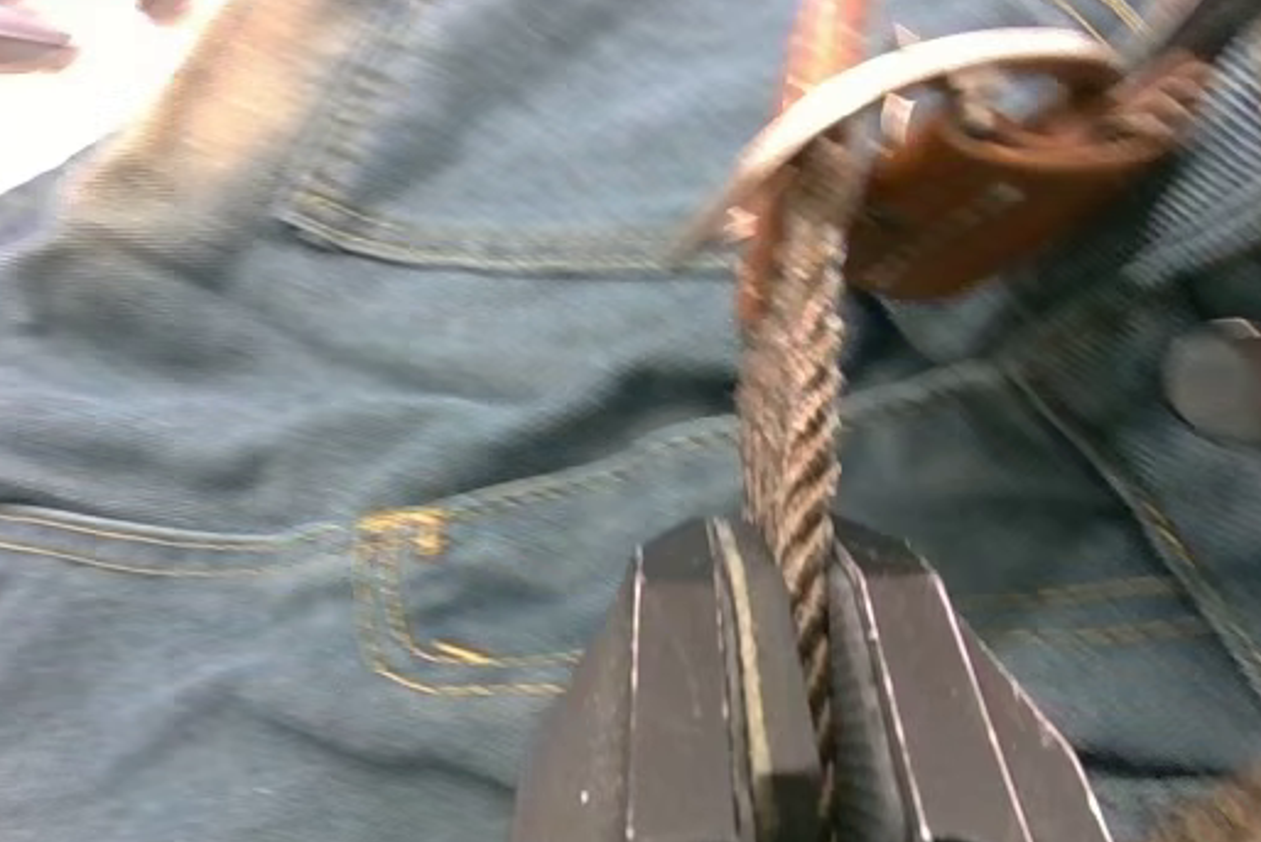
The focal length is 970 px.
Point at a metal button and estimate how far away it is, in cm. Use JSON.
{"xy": [1240, 376], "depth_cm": 11.4}
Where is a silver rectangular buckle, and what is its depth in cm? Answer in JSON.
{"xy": [921, 87], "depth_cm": 8.9}
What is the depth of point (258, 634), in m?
0.179
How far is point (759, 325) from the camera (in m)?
0.093
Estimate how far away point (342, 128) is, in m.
0.237
